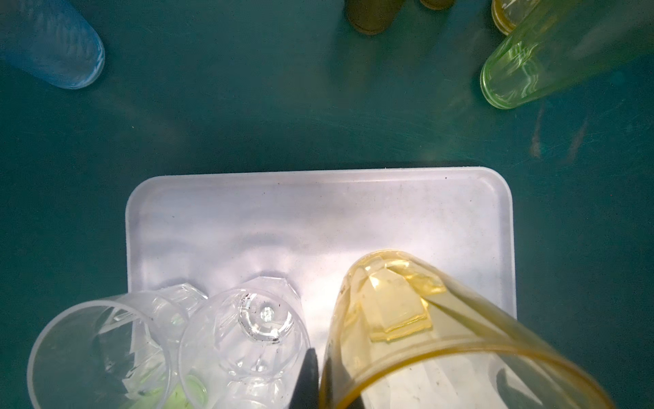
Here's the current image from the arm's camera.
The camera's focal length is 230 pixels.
How far into the scene is the point at (437, 196), counting from the camera in centimeters?
It's about 24.1 centimeters away.

What is the distance between the camera and the point at (332, 222) in centimeters?
Approximately 23.5 centimeters.

Which is farther out, the point at (569, 13) or the point at (568, 100)?
The point at (568, 100) sits farther back.

